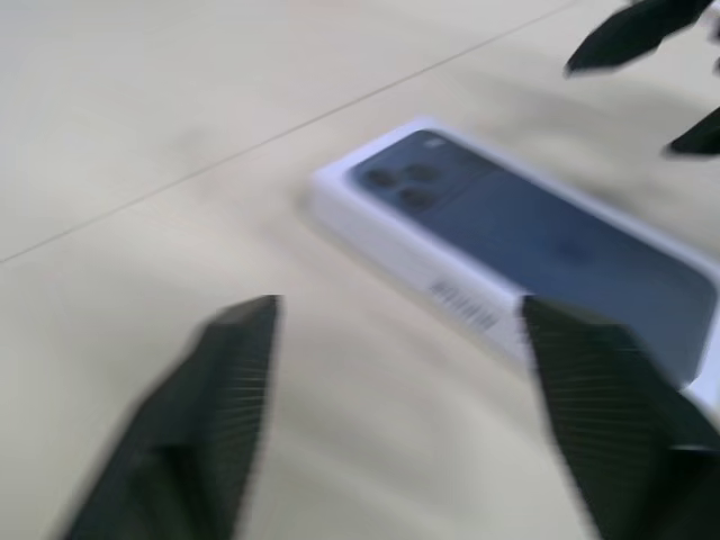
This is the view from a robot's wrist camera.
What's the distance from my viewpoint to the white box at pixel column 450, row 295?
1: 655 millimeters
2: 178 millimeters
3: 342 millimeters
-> 2
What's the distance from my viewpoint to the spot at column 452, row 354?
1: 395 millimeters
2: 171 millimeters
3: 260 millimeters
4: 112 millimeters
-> 2
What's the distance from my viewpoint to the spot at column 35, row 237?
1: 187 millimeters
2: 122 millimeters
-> 1
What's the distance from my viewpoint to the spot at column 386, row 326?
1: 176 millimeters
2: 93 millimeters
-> 1
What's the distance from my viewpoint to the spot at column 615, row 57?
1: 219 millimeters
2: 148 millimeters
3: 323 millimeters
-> 1
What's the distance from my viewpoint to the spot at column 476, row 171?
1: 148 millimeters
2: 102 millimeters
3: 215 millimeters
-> 3
